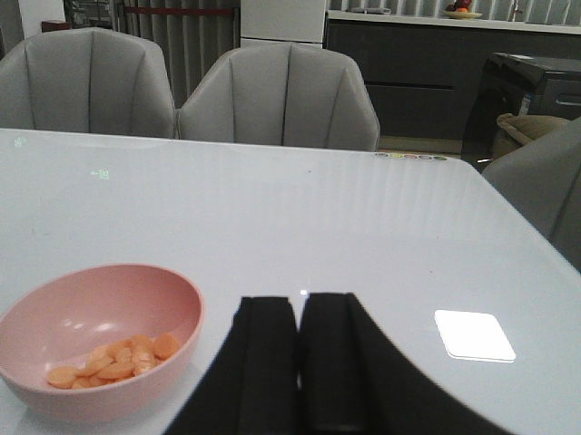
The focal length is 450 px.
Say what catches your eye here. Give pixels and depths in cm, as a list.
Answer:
- bowl [99, 334]: 36.3 cm
- ham [113, 358]: 33.3 cm

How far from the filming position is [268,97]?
3.813 ft

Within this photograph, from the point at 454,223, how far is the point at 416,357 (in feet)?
0.963

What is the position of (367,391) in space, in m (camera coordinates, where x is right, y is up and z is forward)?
(0.014, -0.033, 0.079)

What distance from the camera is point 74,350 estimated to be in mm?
348

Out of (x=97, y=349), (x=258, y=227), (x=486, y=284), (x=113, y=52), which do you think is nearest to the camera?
(x=97, y=349)

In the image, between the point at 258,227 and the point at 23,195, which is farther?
the point at 23,195

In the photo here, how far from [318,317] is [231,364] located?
2.7 cm

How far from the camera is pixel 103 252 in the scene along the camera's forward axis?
19.66 inches

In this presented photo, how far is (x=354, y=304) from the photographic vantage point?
0.353ft

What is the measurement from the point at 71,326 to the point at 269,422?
338mm

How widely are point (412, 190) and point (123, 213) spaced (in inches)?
17.21

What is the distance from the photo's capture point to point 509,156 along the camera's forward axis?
2.616 feet

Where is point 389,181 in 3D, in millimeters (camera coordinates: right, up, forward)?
(172, 43, 750)

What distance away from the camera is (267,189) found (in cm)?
68.8

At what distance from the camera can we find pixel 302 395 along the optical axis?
84 millimetres

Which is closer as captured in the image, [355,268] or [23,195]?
[355,268]

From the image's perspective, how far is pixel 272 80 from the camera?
3.808ft
